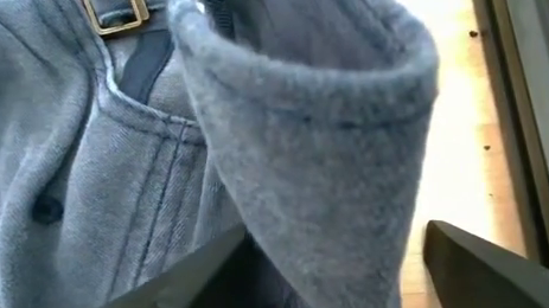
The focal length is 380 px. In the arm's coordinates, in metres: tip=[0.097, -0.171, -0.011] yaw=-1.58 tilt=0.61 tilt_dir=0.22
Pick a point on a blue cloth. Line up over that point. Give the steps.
Blue cloth: at (89, 178)
Where the gripper would land: (341, 235)
Error right in the picture: about -0.078 m
Error up in the picture: about 0.018 m
Picture right, in the arm's axes = (cos(yaw), sin(yaw)) = (cos(-1.58), sin(-1.58)) = (-0.009, -1.000)
Picture up, in the arm's axes = (-sin(yaw), cos(yaw)) = (1.000, -0.009)
Move = error right * picture right + error up * picture up = -0.078 * (-0.009, -1.000) + 0.018 * (1.000, -0.009) = (0.019, 0.078) m
Target = tip + move = (0.097, -0.171) + (0.019, 0.078) = (0.116, -0.093) m
Length of the move = sqrt(0.019^2 + 0.078^2) = 0.080 m
Lined up already (within 0.02 m)? 0.080 >= 0.02, so no
